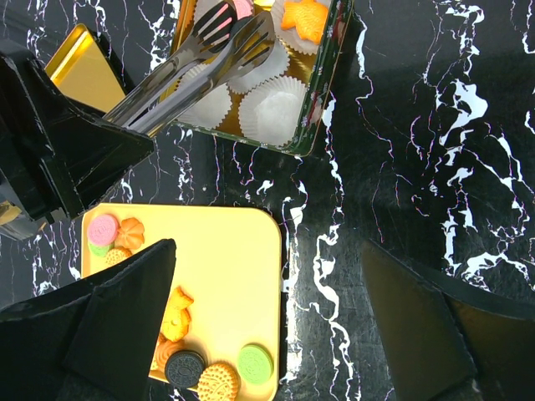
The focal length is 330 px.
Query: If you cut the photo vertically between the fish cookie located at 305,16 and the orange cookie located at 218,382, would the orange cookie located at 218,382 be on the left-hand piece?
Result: Yes.
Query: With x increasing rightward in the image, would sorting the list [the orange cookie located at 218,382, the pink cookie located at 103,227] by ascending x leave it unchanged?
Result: No.
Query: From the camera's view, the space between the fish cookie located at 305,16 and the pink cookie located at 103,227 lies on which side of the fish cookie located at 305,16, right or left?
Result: Left.
